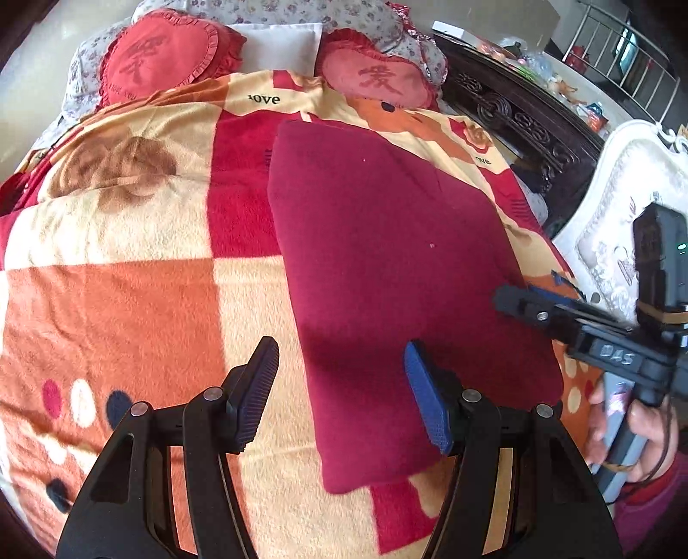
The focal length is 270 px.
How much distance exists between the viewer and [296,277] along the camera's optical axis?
152 millimetres

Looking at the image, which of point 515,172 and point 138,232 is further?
point 515,172

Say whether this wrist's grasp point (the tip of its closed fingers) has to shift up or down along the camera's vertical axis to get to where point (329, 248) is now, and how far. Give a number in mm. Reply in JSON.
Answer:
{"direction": "up", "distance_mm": 54}

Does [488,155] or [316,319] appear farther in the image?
[488,155]

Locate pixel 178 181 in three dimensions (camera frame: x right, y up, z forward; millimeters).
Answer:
(-150, 93, 200)

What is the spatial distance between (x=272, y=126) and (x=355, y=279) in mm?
291

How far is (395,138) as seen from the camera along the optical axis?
1.254ft

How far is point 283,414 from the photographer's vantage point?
149mm

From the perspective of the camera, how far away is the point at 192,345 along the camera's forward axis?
15.6 centimetres

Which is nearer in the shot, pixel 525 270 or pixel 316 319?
pixel 316 319

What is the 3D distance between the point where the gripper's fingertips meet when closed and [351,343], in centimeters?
0.8

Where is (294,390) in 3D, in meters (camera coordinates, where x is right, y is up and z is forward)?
(-0.029, -0.070, 0.158)

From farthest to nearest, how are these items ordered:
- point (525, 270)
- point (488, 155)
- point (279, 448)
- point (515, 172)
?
point (515, 172), point (488, 155), point (525, 270), point (279, 448)

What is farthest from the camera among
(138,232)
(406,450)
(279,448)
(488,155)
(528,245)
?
(488,155)

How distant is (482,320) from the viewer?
0.143m

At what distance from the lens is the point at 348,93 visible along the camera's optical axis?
1.965 feet

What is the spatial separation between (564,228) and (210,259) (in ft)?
2.291

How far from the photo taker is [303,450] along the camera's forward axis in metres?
0.140

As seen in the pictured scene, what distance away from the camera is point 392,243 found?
0.520ft

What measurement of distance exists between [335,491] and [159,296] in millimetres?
177

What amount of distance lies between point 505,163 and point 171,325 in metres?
0.673

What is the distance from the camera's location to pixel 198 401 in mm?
69

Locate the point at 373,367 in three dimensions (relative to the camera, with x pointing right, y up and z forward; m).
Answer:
(0.017, -0.044, 0.129)

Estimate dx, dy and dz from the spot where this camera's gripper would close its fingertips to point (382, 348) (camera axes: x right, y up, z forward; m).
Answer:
(0.022, 0.000, 0.003)

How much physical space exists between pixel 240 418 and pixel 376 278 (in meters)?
0.103

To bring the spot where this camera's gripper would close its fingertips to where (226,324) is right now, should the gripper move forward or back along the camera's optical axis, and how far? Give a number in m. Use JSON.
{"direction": "forward", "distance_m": 0.036}

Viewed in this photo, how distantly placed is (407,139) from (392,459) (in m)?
0.434
